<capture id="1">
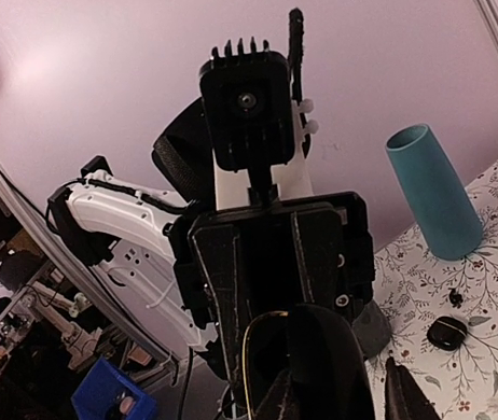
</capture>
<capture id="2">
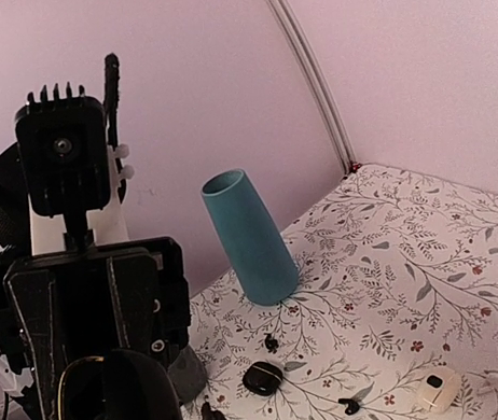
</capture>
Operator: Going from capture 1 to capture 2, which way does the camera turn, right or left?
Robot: right
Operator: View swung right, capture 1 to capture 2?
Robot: yes
